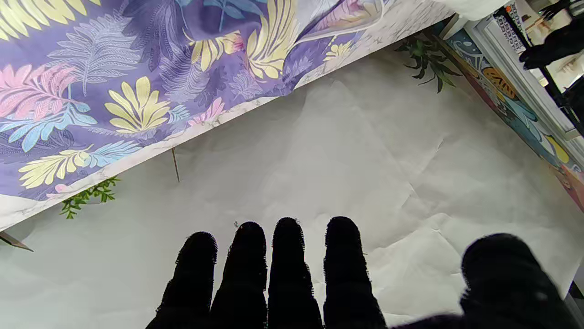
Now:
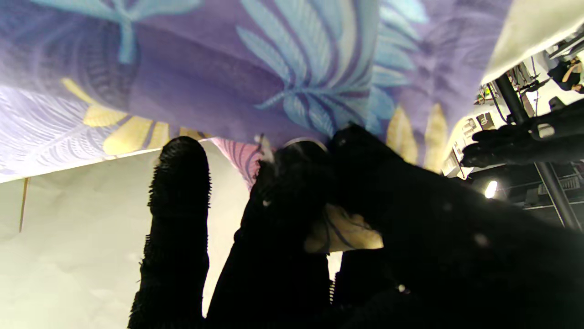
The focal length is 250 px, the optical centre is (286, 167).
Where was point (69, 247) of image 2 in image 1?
[206, 188]
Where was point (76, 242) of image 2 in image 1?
[209, 184]
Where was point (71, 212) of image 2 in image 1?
[202, 166]
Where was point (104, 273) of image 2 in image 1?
[229, 201]
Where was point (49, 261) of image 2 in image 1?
[198, 196]
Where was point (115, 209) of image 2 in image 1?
[226, 161]
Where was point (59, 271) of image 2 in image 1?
[205, 201]
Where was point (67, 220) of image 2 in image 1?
[201, 172]
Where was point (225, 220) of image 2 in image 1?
[300, 160]
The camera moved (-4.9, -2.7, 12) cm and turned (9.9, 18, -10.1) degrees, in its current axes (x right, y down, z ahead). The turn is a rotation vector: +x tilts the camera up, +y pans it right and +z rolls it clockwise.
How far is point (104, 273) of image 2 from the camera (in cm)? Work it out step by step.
Match in image 1: (229, 201)
Lens distortion: small
Corrected for the turn = (229, 201) rotated by (-9.9, -18, 10.1) degrees = (122, 234)
Disparity in y = 234 - 273 = -39 px
Pixels from centre = 234 - 167 = 67 px
Depth = (focal length * move down - pixels from centre * move ahead) / disparity = (250 * (-2.7) - 67 * 12) / (-39) = (-675 - 804) / (-39) = -1479 / (-39) = 37.9 cm
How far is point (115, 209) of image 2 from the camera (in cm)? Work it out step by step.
Match in image 1: (226, 161)
Lens distortion: small
Corrected for the turn = (226, 161) rotated by (-9.9, -18, 10.1) degrees = (130, 187)
Disparity in y = 187 - 209 = -22 px
Pixels from centre = 187 - 167 = 20 px
Depth = (focal length * move down - pixels from centre * move ahead) / disparity = (250 * (-2.7) - 20 * 12) / (-22) = (-675 - 240) / (-22) = -915 / (-22) = 41.6 cm
